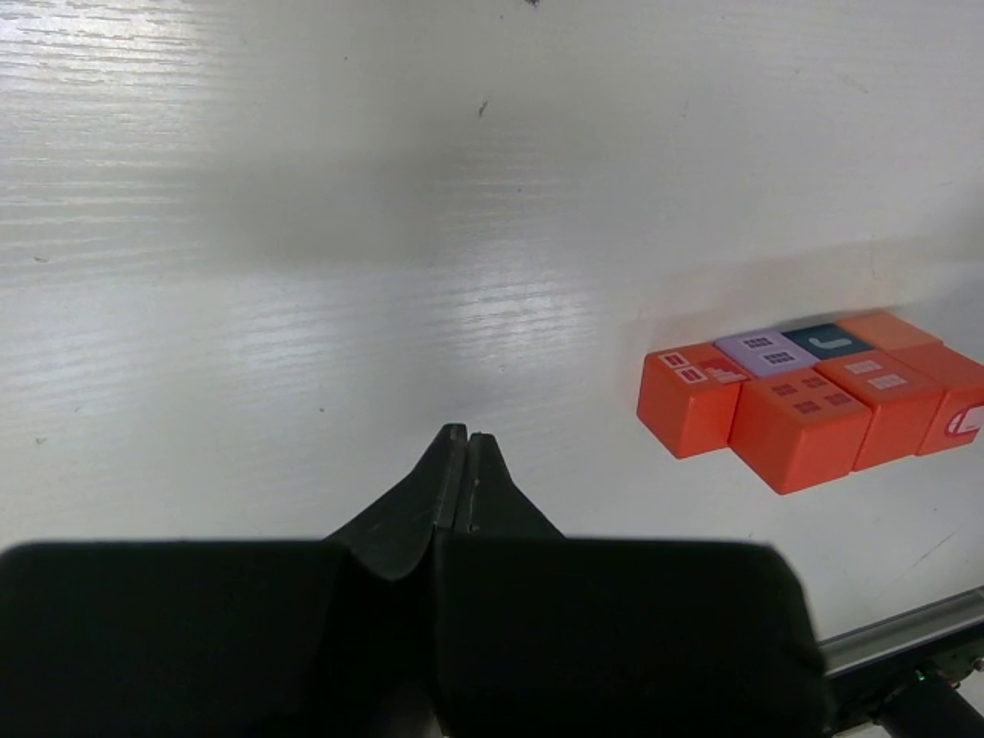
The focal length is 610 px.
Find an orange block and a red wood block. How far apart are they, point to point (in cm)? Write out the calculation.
Orange block: pixel (801, 429), depth ≈ 18.9 cm
Red wood block: pixel (903, 398), depth ≈ 19.9 cm
Gap across the image ≈ 4.0 cm
Depth gap = 19.9 - 18.9 = 1.0 cm
Total distance = sqrt(gap across the image^2 + depth gap^2) = sqrt(4.0^2 + 1.0^2) = 4.1 cm
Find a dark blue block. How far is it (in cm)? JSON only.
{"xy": [827, 342], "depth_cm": 23.9}
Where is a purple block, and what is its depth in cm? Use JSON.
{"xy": [763, 352], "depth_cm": 22.9}
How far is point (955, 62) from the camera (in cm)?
20.9
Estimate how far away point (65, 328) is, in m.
0.157
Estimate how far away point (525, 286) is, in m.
0.197
